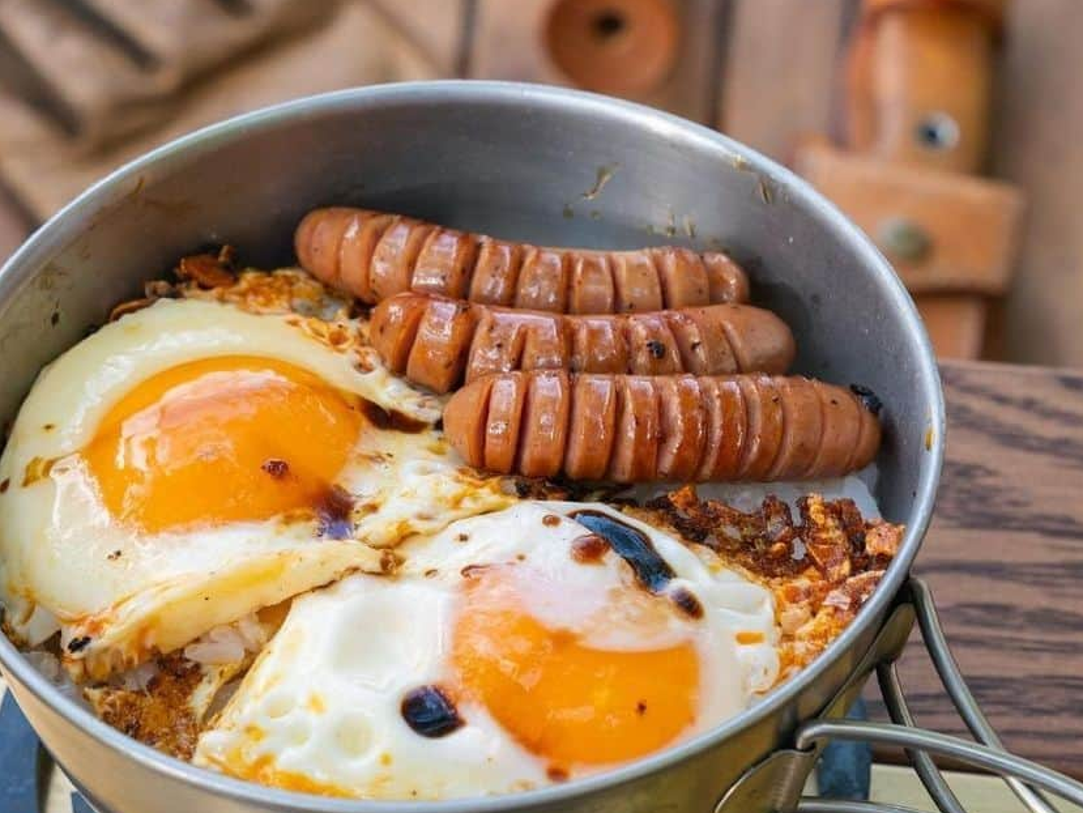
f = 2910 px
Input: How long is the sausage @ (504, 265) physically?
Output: 64 mm
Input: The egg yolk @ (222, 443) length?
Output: 38 mm
